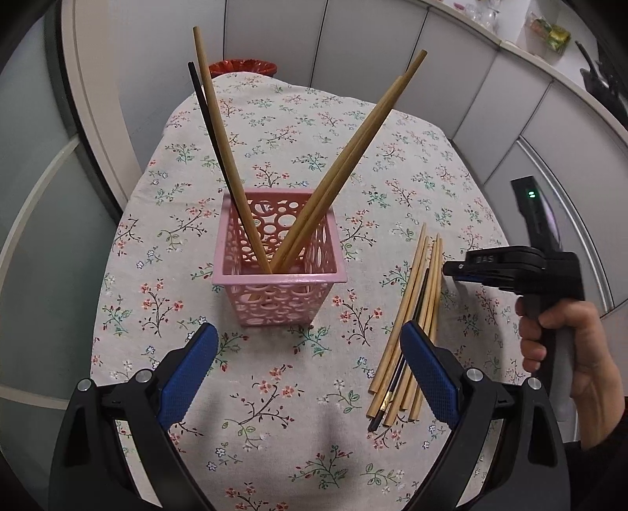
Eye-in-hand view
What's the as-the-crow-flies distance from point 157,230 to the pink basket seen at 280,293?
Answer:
About 7.6 in.
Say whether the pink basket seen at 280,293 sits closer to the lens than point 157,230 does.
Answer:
Yep.
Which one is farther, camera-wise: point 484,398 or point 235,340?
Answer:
Point 235,340.
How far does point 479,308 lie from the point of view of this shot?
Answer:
About 10.1 in.
